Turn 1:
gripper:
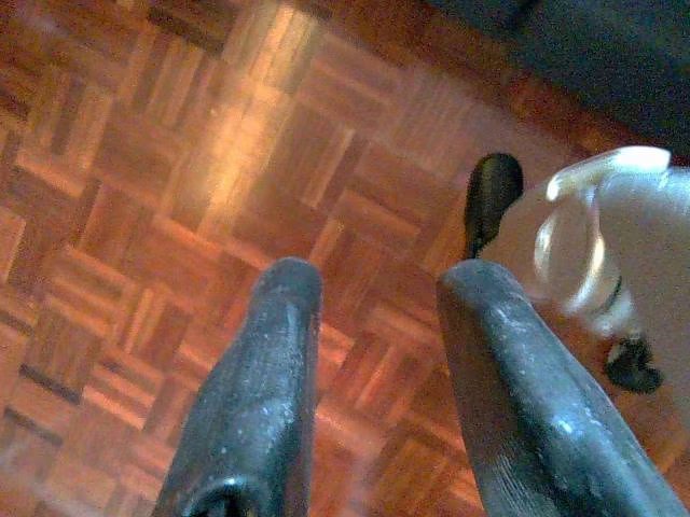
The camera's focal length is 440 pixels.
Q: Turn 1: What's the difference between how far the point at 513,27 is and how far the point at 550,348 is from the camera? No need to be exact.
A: 45 centimeters
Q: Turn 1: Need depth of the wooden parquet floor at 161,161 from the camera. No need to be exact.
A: 70 centimeters
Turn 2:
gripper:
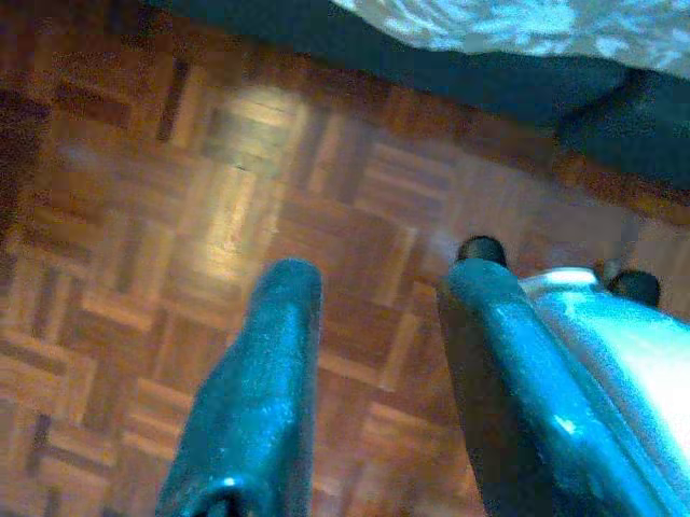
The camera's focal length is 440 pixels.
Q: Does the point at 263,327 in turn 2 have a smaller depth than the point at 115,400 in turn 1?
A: yes
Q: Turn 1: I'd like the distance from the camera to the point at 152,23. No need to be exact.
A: 66 centimeters
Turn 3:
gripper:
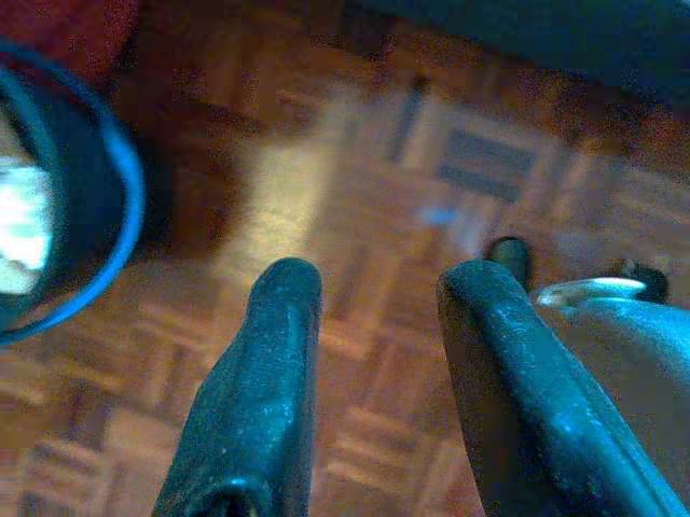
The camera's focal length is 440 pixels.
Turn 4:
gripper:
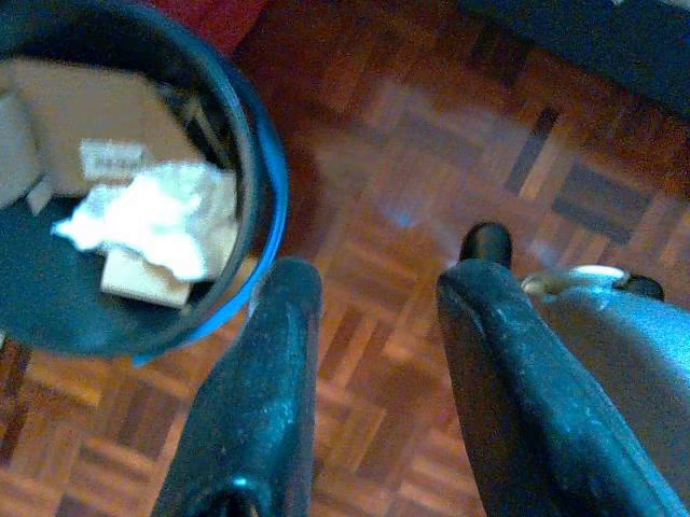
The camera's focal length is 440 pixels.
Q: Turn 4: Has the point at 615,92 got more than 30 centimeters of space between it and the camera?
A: yes
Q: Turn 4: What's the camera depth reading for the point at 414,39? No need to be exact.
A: 60 centimeters
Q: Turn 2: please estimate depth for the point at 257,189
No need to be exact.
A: 66 centimeters
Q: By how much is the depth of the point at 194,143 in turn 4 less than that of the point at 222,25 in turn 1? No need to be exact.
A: 22 centimeters
